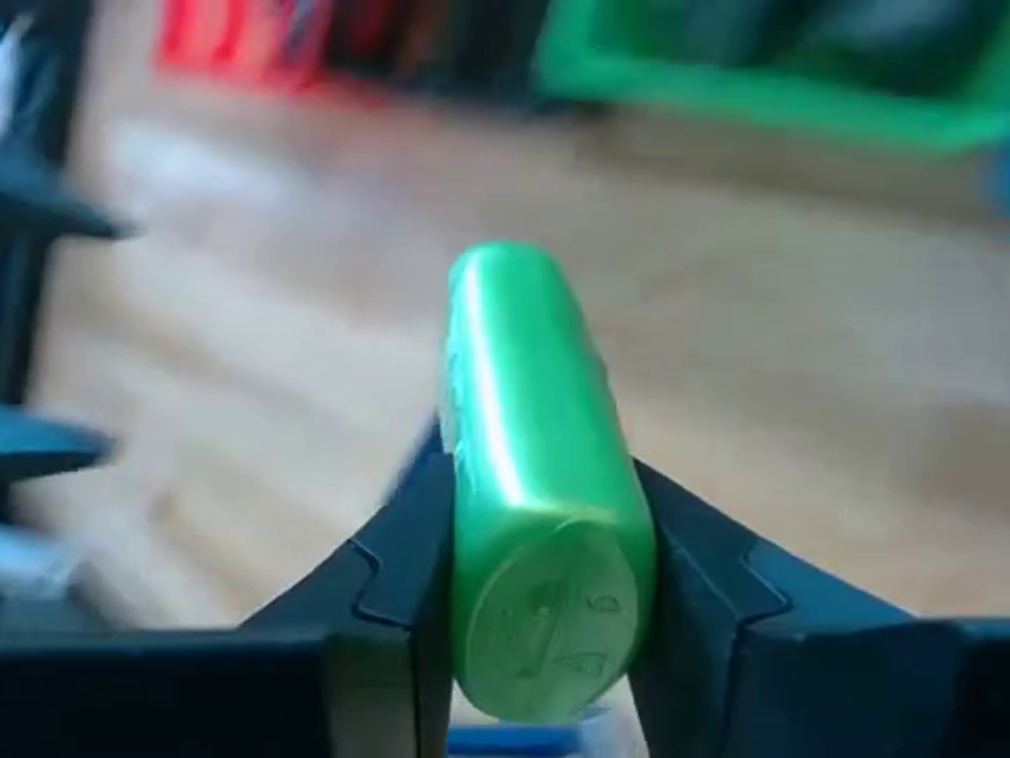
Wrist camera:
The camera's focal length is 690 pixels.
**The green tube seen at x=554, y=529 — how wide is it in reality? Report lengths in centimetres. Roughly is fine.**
Approximately 2 cm.

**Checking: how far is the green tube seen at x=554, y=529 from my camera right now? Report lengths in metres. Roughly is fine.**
Approximately 0.07 m.

